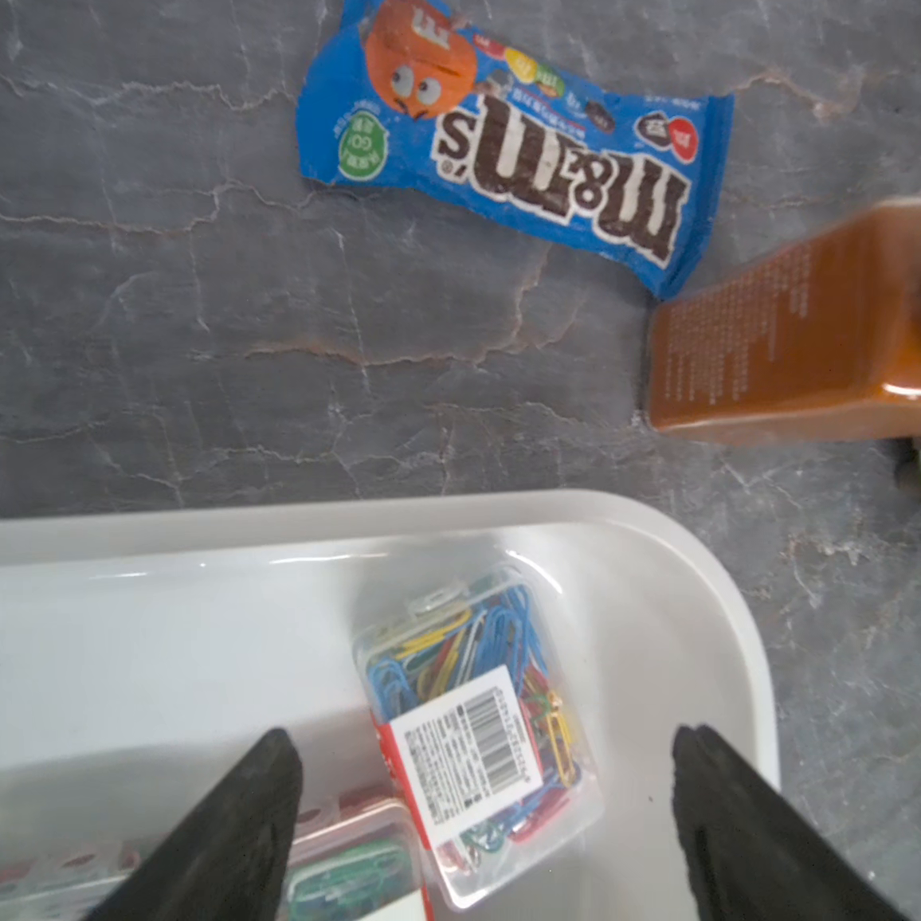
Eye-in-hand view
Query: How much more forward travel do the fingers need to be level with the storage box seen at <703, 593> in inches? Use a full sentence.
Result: Moving straight along its axis, the tool tip reaches the level of the storage box seen at <703, 593> after 1.2in.
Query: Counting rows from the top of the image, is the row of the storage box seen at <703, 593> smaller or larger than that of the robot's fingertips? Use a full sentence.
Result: The row number is smaller for the storage box seen at <703, 593>.
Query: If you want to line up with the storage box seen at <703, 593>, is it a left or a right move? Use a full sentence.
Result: The storage box seen at <703, 593> is positioned to the gripper's right.
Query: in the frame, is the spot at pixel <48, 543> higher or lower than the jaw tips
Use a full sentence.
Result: In the frame, the spot at pixel <48, 543> appears higher than the jaw tips.
